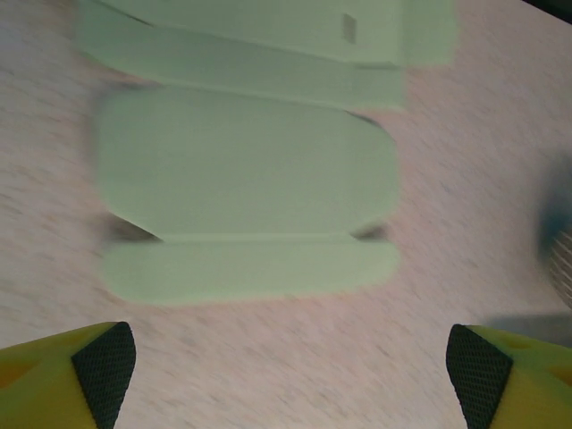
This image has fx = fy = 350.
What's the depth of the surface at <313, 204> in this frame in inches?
About 10.3 inches.
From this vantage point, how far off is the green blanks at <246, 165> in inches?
About 9.6 inches.
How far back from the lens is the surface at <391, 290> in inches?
About 11.2 inches.
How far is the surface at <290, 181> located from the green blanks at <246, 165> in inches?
About 1.4 inches.
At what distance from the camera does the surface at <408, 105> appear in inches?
About 11.9 inches.
